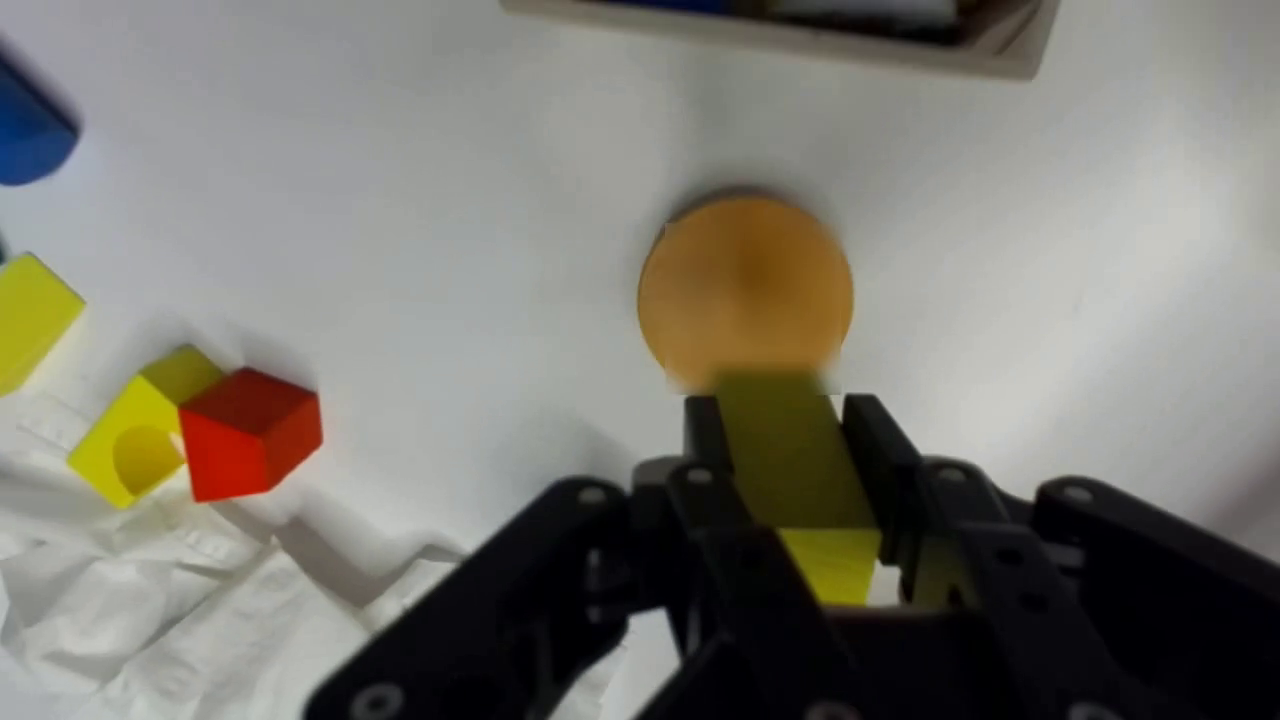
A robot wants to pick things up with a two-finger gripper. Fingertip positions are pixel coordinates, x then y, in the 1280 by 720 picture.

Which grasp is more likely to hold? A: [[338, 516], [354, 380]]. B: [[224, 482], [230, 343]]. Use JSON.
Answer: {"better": "B", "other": "slips"}

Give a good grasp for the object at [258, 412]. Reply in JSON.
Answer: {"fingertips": [[273, 333], [286, 507]]}

